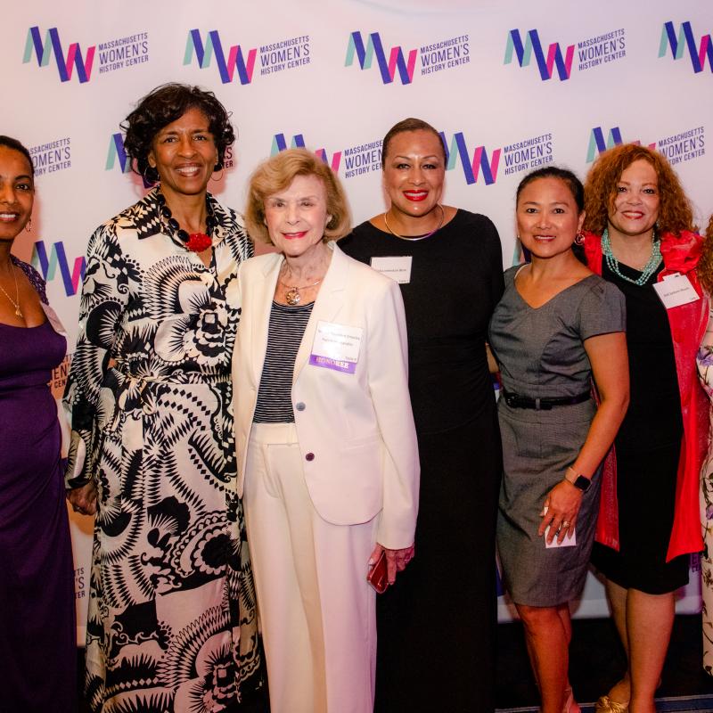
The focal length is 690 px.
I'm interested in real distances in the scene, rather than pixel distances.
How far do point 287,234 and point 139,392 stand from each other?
2.27 ft

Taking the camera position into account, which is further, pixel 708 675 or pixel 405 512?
pixel 708 675

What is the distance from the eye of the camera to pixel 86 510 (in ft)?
8.03

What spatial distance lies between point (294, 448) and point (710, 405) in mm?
1535

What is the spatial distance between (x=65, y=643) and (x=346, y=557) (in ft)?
3.59

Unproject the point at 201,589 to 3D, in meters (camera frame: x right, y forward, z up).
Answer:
(-0.52, 2.31, -0.78)

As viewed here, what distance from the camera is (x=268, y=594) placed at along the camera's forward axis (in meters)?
2.15

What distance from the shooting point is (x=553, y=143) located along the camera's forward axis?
130 inches

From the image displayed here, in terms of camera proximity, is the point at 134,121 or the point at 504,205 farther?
the point at 504,205

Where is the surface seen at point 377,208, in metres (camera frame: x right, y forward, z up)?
(0.10, 3.37, 0.73)

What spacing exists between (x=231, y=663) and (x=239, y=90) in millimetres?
2479

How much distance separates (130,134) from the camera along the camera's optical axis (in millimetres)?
2346

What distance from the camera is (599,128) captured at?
10.8ft

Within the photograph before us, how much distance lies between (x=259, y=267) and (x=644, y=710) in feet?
6.85

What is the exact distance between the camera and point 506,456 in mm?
2422

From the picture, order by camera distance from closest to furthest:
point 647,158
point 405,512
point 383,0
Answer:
point 405,512 < point 647,158 < point 383,0

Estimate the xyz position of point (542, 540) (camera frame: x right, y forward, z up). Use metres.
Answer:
(0.62, 2.31, -0.62)

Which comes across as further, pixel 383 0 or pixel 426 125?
pixel 383 0

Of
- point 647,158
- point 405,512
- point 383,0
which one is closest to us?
point 405,512

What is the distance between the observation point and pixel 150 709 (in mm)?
2318

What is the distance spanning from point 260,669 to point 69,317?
6.34 feet

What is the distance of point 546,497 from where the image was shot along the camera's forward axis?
7.59 feet

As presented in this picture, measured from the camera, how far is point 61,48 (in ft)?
10.5
